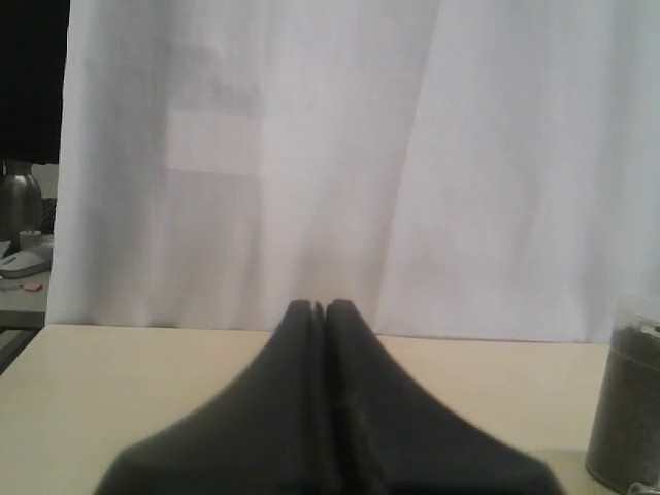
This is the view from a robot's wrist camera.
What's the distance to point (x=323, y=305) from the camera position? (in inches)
27.5 in
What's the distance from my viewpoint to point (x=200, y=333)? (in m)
0.692 m
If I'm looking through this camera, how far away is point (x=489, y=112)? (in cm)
66.9 cm
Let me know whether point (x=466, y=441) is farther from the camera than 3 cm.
Yes
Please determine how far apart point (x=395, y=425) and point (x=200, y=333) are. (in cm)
66.3 cm
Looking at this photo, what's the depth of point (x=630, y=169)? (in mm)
717 mm
